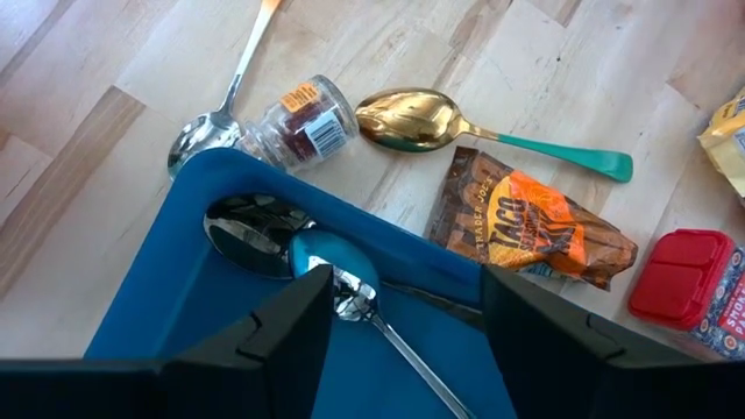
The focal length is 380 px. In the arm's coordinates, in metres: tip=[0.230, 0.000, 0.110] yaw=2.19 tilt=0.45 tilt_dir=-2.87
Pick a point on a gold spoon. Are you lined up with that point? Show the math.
Gold spoon: at (412, 121)
Going straight down, the gripper lands at: (368, 262)
Offset right in the picture ~ 0.030 m
Offset up in the picture ~ 0.083 m
Picture right, in the arm's axes = (cos(yaw), sin(yaw)) = (cos(2.19), sin(2.19)) = (-0.580, 0.814)
Picture up, in the arm's axes = (-sin(yaw), cos(yaw)) = (-0.814, -0.580)
Move = offset right * picture right + offset up * picture up = 0.030 * (-0.580, 0.814) + 0.083 * (-0.814, -0.580) = (-0.085, -0.024) m
New position = tip + move = (0.230, 0.000) + (-0.085, -0.024) = (0.145, -0.024) m
Distance to move = sqrt((-0.085)**2 + (-0.024)**2) = 0.088 m
Lined up (within 0.02 m)? 0.088 >= 0.02, so no
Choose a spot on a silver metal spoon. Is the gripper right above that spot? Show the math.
Silver metal spoon: at (213, 132)
Going straight down, the gripper lands at: (368, 262)
Offset right in the picture ~ -0.084 m
Offset up in the picture ~ 0.071 m
Picture right, in the arm's axes = (cos(yaw), sin(yaw)) = (cos(2.19), sin(2.19)) = (-0.580, 0.814)
Picture up, in the arm's axes = (-sin(yaw), cos(yaw)) = (-0.814, -0.580)
Move = offset right * picture right + offset up * picture up = -0.084 * (-0.580, 0.814) + 0.071 * (-0.814, -0.580) = (-0.009, -0.110) m
New position = tip + move = (0.230, 0.000) + (-0.009, -0.110) = (0.221, -0.110) m
Distance to move = sqrt((-0.009)**2 + (-0.110)**2) = 0.110 m
Lined up (within 0.02 m)? 0.110 >= 0.02, so no
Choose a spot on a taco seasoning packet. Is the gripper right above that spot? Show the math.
Taco seasoning packet: at (508, 222)
Going straight down, the gripper lands at: (368, 262)
Offset right in the picture ~ 0.089 m
Offset up in the picture ~ 0.022 m
Picture right, in the arm's axes = (cos(yaw), sin(yaw)) = (cos(2.19), sin(2.19)) = (-0.580, 0.814)
Picture up, in the arm's axes = (-sin(yaw), cos(yaw)) = (-0.814, -0.580)
Move = offset right * picture right + offset up * picture up = 0.089 * (-0.580, 0.814) + 0.022 * (-0.814, -0.580) = (-0.070, 0.060) m
New position = tip + move = (0.230, 0.000) + (-0.070, 0.060) = (0.160, 0.060) m
Distance to move = sqrt((-0.070)**2 + 0.060**2) = 0.092 m
Lined up (within 0.02 m)? 0.092 >= 0.02, so no
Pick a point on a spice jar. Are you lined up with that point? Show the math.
Spice jar: at (306, 127)
Going straight down, the gripper lands at: (368, 262)
Offset right in the picture ~ -0.033 m
Offset up in the picture ~ 0.069 m
Picture right, in the arm's axes = (cos(yaw), sin(yaw)) = (cos(2.19), sin(2.19)) = (-0.580, 0.814)
Picture up, in the arm's axes = (-sin(yaw), cos(yaw)) = (-0.814, -0.580)
Move = offset right * picture right + offset up * picture up = -0.033 * (-0.580, 0.814) + 0.069 * (-0.814, -0.580) = (-0.037, -0.067) m
New position = tip + move = (0.230, 0.000) + (-0.037, -0.067) = (0.193, -0.067) m
Distance to move = sqrt((-0.037)**2 + (-0.067)**2) = 0.077 m
Lined up (within 0.02 m)? 0.077 >= 0.02, so no
